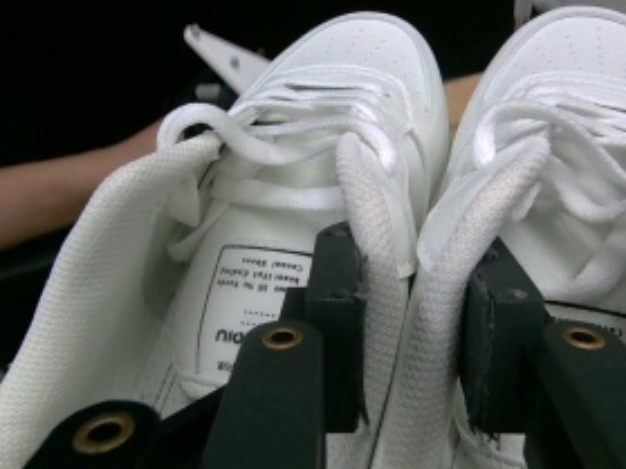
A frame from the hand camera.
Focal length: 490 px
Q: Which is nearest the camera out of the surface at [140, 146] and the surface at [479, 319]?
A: the surface at [479, 319]
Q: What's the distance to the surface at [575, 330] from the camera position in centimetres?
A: 6.9 cm
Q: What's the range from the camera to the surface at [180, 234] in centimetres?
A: 14.1 cm
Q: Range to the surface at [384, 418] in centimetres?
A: 9.0 cm
